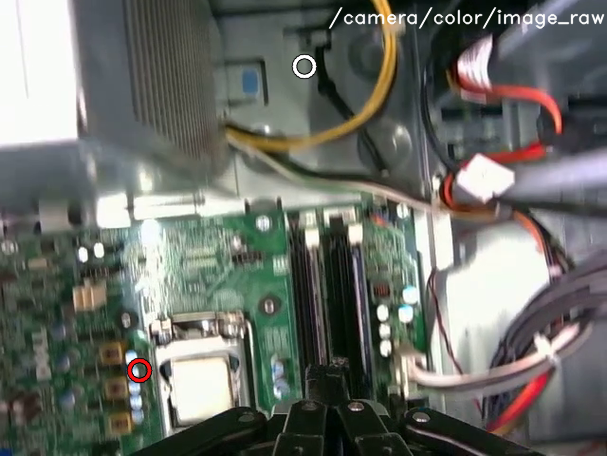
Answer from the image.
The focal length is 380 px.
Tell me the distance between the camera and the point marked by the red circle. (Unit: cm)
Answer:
around 19.4 centimetres
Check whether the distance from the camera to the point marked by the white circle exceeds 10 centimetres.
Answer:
yep
